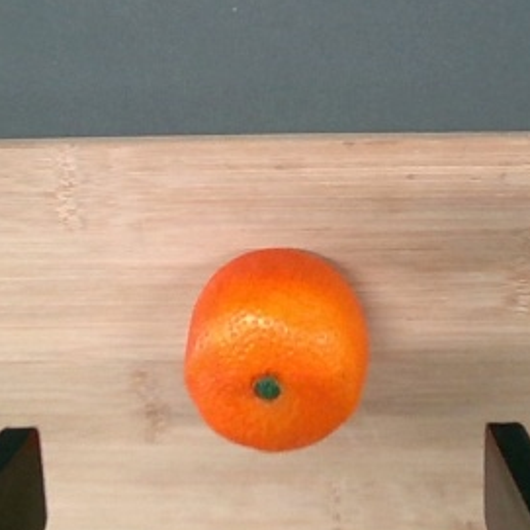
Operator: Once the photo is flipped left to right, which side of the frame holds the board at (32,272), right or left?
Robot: right
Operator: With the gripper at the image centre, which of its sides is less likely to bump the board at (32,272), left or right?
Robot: right
